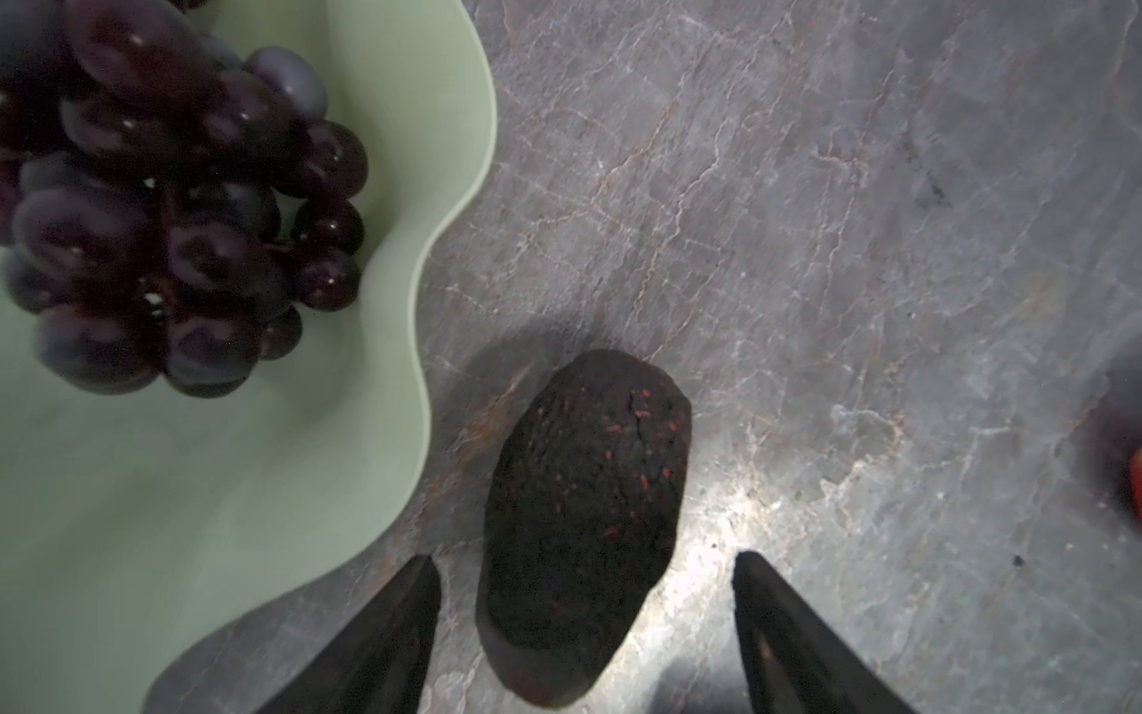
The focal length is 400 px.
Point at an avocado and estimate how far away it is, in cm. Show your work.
Location: (592, 457)
Edge pixels: (485, 512), (674, 545)
Size in the image = sqrt((674 - 485)**2 + (545 - 512)**2) = 192 px
Actual size ~ 4.8 cm
Depth = focal length * actual size / size in the image = 400 * 4.8 / 192 = 10.0 cm
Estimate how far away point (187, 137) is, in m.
0.08
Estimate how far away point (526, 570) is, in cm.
9.4
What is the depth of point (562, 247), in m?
0.14
